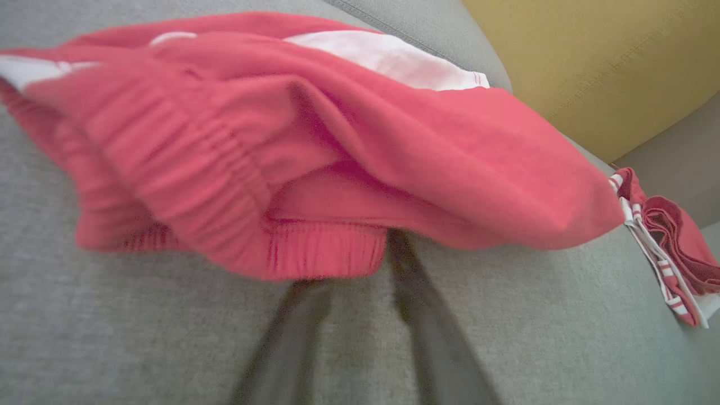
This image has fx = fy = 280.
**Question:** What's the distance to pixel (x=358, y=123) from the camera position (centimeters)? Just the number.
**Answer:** 7.3

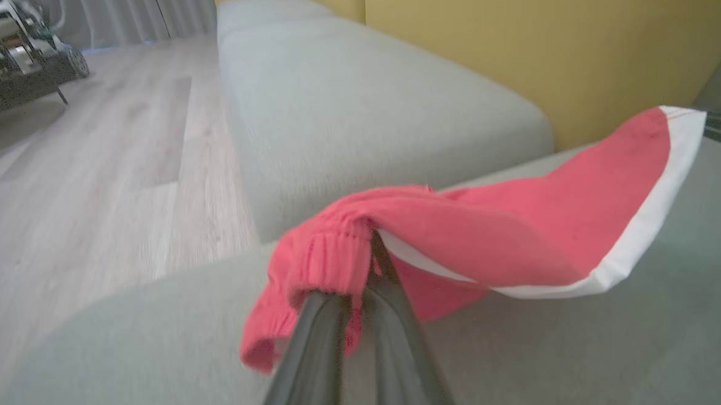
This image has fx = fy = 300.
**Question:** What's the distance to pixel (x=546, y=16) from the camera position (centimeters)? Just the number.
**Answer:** 57.6

